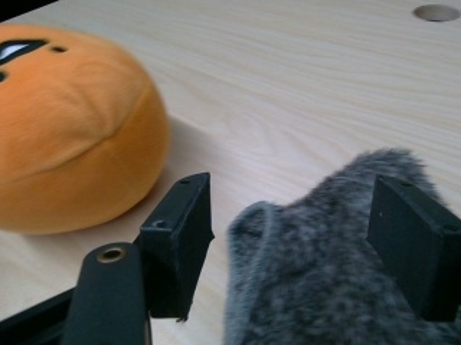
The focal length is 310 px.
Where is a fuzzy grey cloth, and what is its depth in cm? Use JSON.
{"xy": [314, 295], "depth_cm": 14.0}
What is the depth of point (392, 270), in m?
0.09
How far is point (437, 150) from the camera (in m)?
0.21
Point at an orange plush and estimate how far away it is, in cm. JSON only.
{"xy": [62, 130], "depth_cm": 13.9}
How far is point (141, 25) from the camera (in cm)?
42.0
